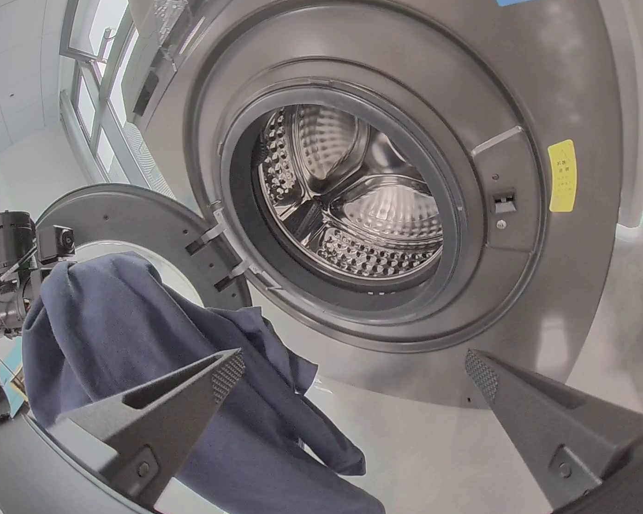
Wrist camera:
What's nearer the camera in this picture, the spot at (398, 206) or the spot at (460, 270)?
the spot at (460, 270)
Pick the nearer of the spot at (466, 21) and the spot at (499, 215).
the spot at (466, 21)
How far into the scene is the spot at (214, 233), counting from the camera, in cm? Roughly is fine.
approximately 38 cm
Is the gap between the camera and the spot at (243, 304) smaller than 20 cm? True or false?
false
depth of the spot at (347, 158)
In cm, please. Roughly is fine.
approximately 51 cm
